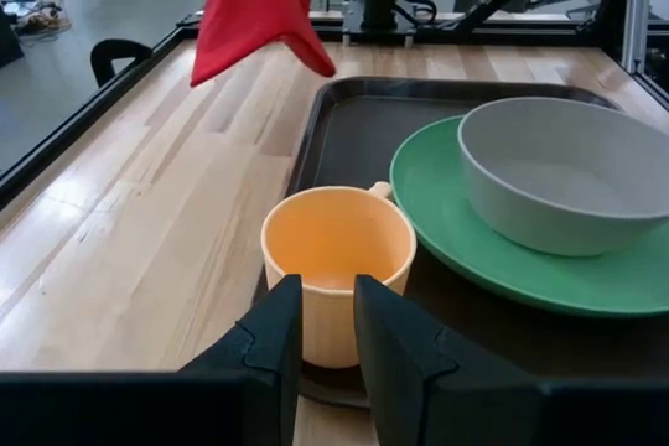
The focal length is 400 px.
- As seen in the picture, which way should the gripper move horizontally to make room between itself and the green plate near [631, 283]?
- Left
- Pretend the robot grabs the green plate near [631, 283] and brings it to the orange cup near [336, 233]. Does the gripper carry it left or right in the frame?
- Left
